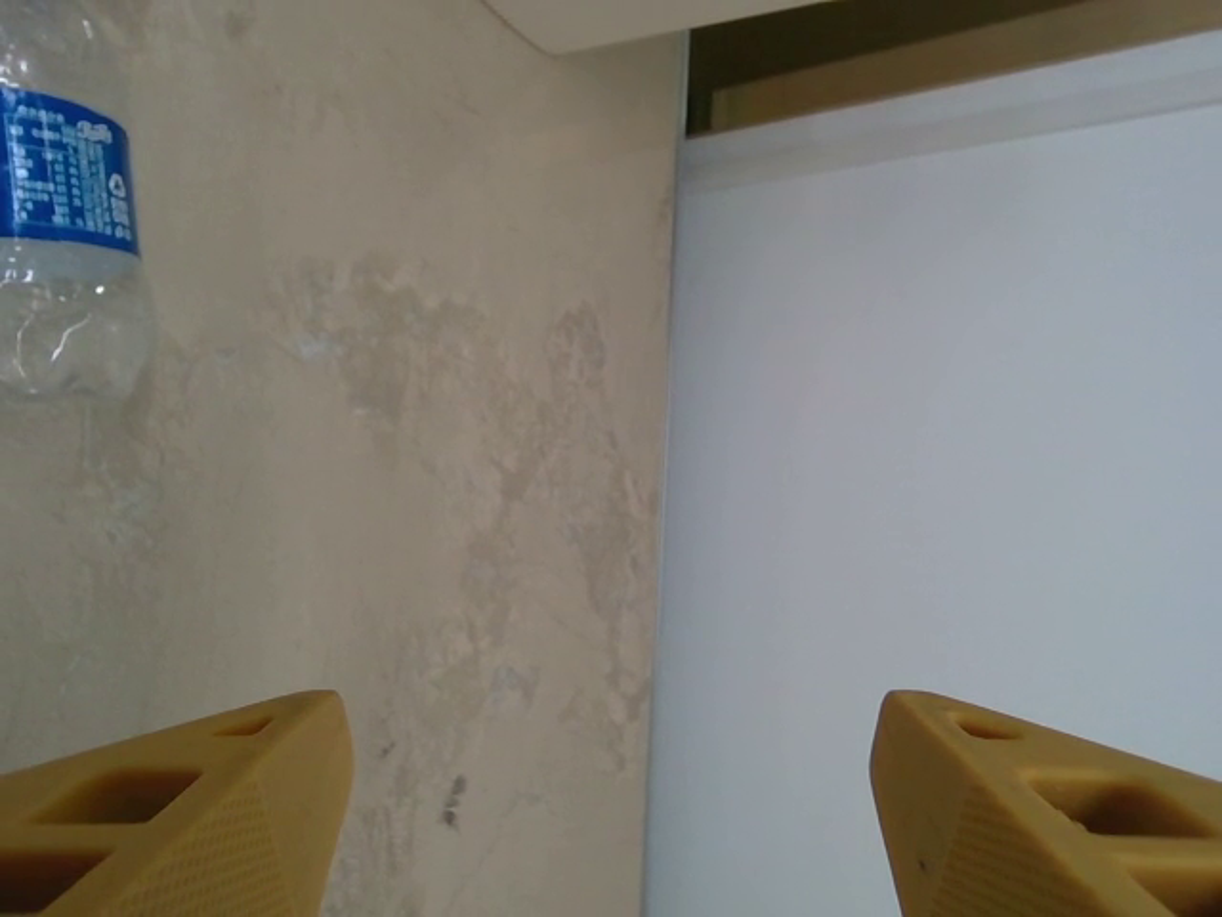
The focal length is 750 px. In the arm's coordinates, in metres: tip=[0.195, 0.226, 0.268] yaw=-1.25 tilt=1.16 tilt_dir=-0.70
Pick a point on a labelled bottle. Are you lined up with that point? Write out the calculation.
Labelled bottle: at (67, 213)
Going straight down, the gripper lands: left of the picture
Error right in the picture ≈ 0.032 m
Error up in the picture ≈ 0.108 m
Picture right, in the arm's axes = (cos(yaw), sin(yaw)) = (cos(-1.25), sin(-1.25)) = (0.315, -0.949)
Picture up, in the arm's axes = (-sin(yaw), cos(yaw)) = (0.949, 0.315)
Move = error right * picture right + error up * picture up = 0.032 * (0.315, -0.949) + 0.108 * (0.949, 0.315) = (0.113, 0.004) m
New position = tip + move = (0.195, 0.226) + (0.113, 0.004) = (0.308, 0.230) m
Length of the move = sqrt(0.113^2 + 0.004^2) = 0.113 m
Lined up (within 0.02 m)? 0.113 >= 0.02, so no
